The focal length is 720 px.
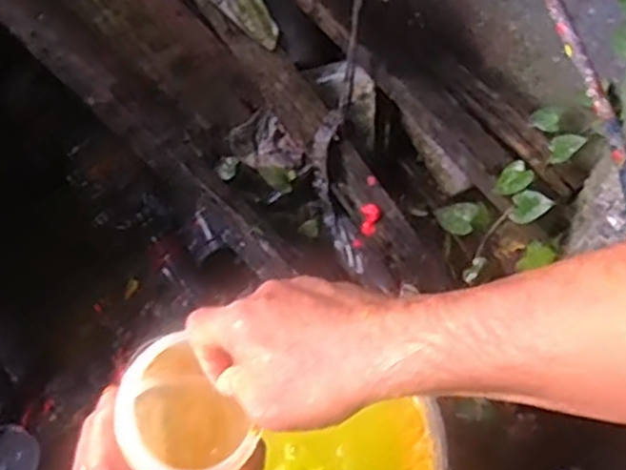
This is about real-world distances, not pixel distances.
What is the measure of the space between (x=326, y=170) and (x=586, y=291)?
30.27 inches

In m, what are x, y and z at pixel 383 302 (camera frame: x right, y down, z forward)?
(0.037, 0.036, 0.379)

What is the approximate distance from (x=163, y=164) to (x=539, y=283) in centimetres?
75.4

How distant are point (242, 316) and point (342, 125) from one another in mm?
675

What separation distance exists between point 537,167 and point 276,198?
0.415 metres

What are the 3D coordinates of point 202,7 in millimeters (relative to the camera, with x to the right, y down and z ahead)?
(-160, -330, 1028)

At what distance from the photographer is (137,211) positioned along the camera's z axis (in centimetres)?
120.9

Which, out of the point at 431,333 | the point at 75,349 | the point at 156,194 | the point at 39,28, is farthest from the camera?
the point at 156,194

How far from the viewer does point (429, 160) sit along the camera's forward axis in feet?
3.818

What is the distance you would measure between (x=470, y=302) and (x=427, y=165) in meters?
0.856

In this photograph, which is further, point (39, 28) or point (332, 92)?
point (332, 92)

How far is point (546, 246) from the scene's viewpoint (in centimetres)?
113.4

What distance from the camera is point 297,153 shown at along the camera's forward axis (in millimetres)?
1080

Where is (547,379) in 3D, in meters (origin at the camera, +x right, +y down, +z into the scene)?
(0.106, 0.065, 0.327)

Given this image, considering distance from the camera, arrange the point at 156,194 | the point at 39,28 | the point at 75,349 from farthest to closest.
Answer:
the point at 156,194 → the point at 75,349 → the point at 39,28

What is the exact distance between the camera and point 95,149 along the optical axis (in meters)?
1.294

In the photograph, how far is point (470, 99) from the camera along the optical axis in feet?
3.655

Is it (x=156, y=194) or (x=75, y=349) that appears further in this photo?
(x=156, y=194)

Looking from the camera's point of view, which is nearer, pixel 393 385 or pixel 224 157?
pixel 393 385

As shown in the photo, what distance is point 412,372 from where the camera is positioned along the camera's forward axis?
0.347 meters

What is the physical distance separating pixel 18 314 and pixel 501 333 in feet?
3.052

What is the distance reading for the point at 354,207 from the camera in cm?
108.5

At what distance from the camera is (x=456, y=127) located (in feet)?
3.554
